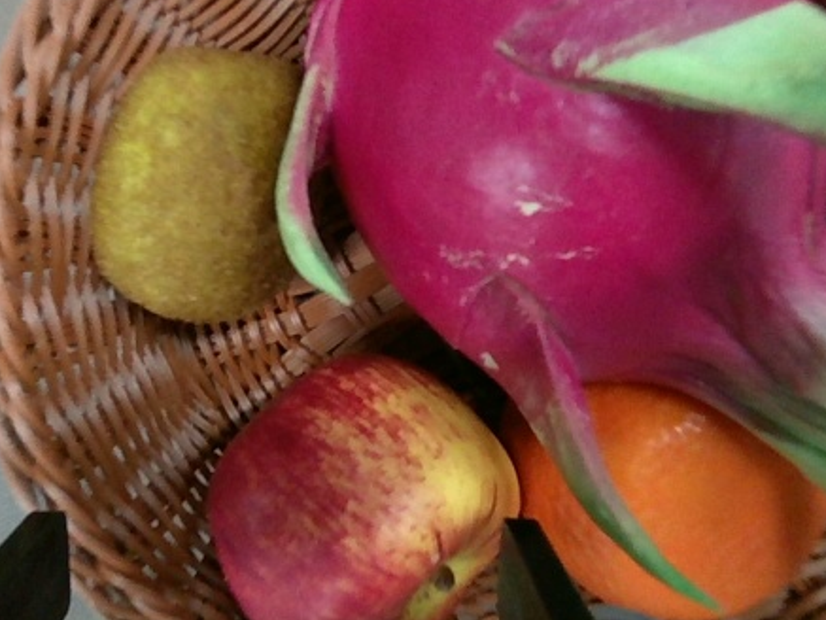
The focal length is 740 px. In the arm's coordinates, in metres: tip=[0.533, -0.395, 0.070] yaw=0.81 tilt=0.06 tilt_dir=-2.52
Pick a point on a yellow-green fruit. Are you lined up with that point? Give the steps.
Yellow-green fruit: at (188, 246)
Going straight down, the gripper lands at: (285, 561)
Gap right in the image ≈ -0.022 m
Gap up in the image ≈ 0.071 m
Image right, in the arm's axes = (cos(yaw), sin(yaw)) = (cos(0.81), sin(0.81)) = (0.689, 0.724)
Image up, in the arm's axes = (-sin(yaw), cos(yaw)) = (-0.724, 0.689)
Move = gap right × image right + gap up × image up = -0.022 × (0.689, 0.724) + 0.071 × (-0.724, 0.689) = (-0.067, 0.033) m
New position = tip + move = (0.533, -0.395) + (-0.067, 0.033) = (0.466, -0.362) m
Length of the move = √((-0.067)² + 0.033²) = 0.075 m
Lined up (within 0.02 m)? 0.075 ≥ 0.02, so no
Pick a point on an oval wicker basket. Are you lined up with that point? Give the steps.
Oval wicker basket: at (118, 403)
Going straight down, the gripper lands at: (285, 561)
Gap right in the image ≈ -0.047 m
Gap up in the image ≈ 0.029 m
Image right, in the arm's axes = (cos(yaw), sin(yaw)) = (cos(0.81), sin(0.81)) = (0.689, 0.724)
Image up, in the arm's axes = (-sin(yaw), cos(yaw)) = (-0.724, 0.689)
Move = gap right × image right + gap up × image up = -0.047 × (0.689, 0.724) + 0.029 × (-0.724, 0.689) = (-0.053, -0.014) m
New position = tip + move = (0.533, -0.395) + (-0.053, -0.014) = (0.480, -0.409) m
Length of the move = √((-0.053)² + (-0.014)²) = 0.055 m
Lined up (within 0.02 m)? 0.055 ≥ 0.02, so no
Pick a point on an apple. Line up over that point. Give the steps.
Apple: at (360, 501)
Going straight down, the gripper lands at: (285, 561)
Gap right in the image ≈ 0.017 m
Gap up in the image ≈ 0.018 m
Image right, in the arm's axes = (cos(yaw), sin(yaw)) = (cos(0.81), sin(0.81)) = (0.689, 0.724)
Image up, in the arm's axes = (-sin(yaw), cos(yaw)) = (-0.724, 0.689)
Move = gap right × image right + gap up × image up = 0.017 × (0.689, 0.724) + 0.018 × (-0.724, 0.689) = (-0.001, 0.025) m
New position = tip + move = (0.533, -0.395) + (-0.001, 0.025) = (0.532, -0.370) m
Length of the move = √((-0.001)² + 0.025²) = 0.025 m
Already lined up (within 0.02 m)? 0.025 ≥ 0.02, so no
